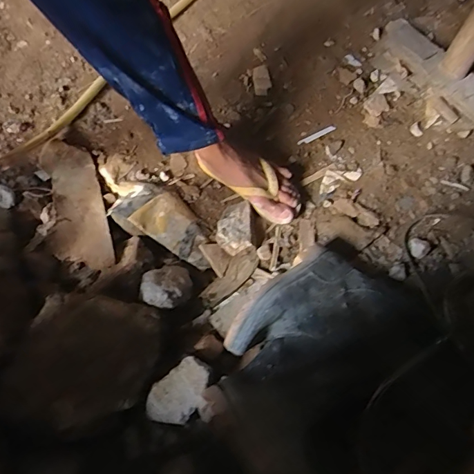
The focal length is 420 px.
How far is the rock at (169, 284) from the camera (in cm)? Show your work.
Endpoints: (139, 287), (193, 287)
True span ≈ 9.3 cm
Span in the image = 193 - 139 = 54 px
Distance = focal length × true span / span in the image = 420 × 9.3 / 54 = 72.3 cm
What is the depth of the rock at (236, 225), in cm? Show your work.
Endpoints: (234, 204), (234, 256)
True span ≈ 9.9 cm
Span in the image = 256 - 204 = 52 px
Distance = focal length × true span / span in the image = 420 × 9.9 / 52 = 80.0 cm
